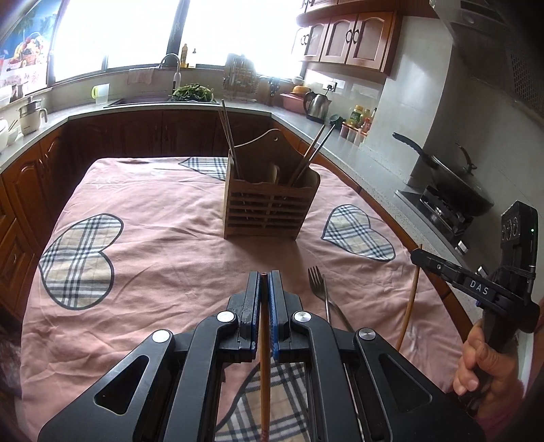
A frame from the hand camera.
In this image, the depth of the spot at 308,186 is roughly 34.5 centimeters.
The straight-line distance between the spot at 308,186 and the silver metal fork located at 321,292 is 17.7 centimeters.
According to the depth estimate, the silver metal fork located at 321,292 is 31.4 centimeters from the camera.
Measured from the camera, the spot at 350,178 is 68.7 centimeters away.
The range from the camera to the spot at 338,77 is 133.0 centimeters.
